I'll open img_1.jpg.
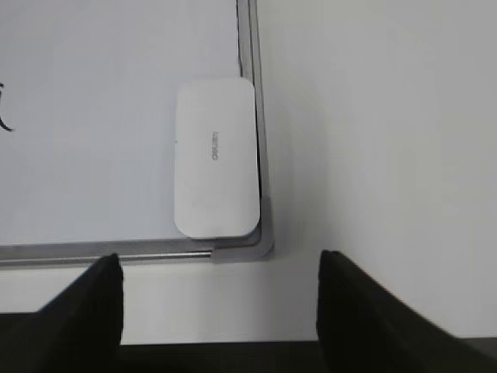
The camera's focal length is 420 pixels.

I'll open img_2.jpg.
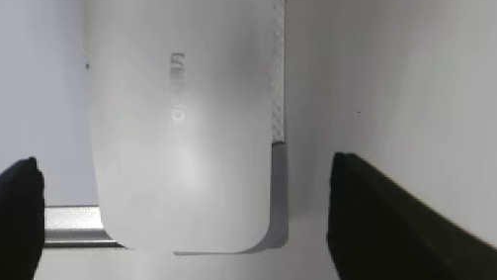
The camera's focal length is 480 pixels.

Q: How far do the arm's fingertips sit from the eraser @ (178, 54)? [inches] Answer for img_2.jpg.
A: Approximately 2.2 inches.
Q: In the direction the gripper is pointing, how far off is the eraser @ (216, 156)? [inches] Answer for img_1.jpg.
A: Something like 8.1 inches.
